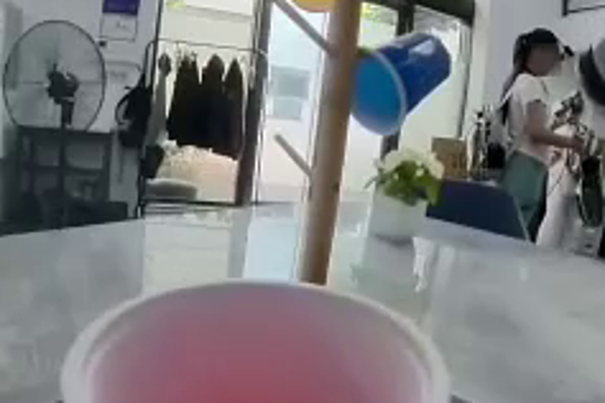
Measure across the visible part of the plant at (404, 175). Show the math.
Actual size ≈ 10.7 cm
Edge pixels: (377, 168), (441, 186)
Apparent size = √((441 − 377)² + (186 − 168)²) = 66 px
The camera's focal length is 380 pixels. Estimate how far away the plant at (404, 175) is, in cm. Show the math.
Distance = focal length × actual size ÷ apparent size = 380 × 10.7 ÷ 66 = 61.6 cm
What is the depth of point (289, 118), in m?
3.805
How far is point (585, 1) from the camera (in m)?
3.706
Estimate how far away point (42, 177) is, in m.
2.895
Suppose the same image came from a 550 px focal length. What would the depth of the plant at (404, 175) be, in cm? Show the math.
Distance = focal length × actual size ÷ apparent size = 550 × 10.7 ÷ 66 = 89.2 cm
